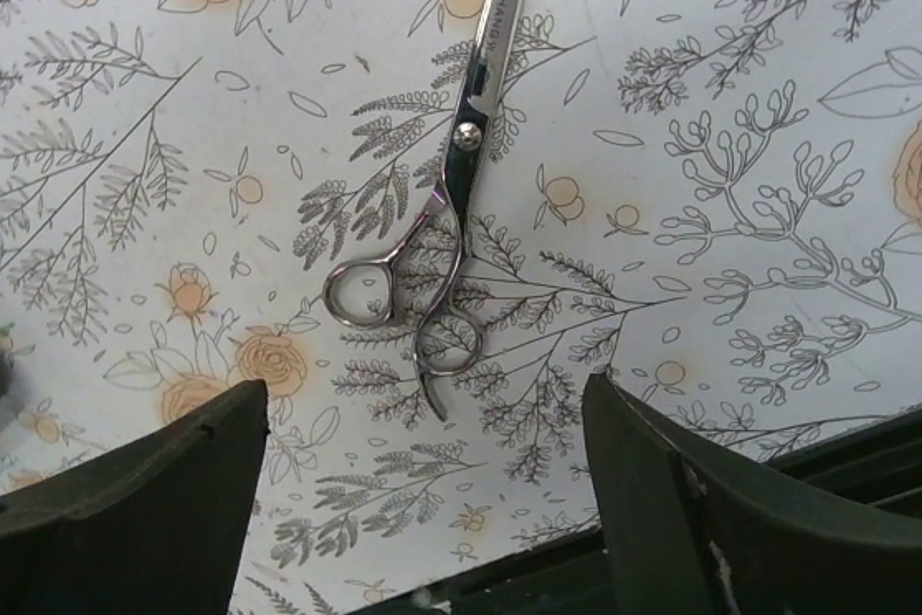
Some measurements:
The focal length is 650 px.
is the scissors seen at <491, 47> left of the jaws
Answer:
Nope
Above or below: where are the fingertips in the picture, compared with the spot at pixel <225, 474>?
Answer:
Above
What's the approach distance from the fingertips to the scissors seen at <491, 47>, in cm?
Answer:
8.9
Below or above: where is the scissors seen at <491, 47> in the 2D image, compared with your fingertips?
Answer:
Above
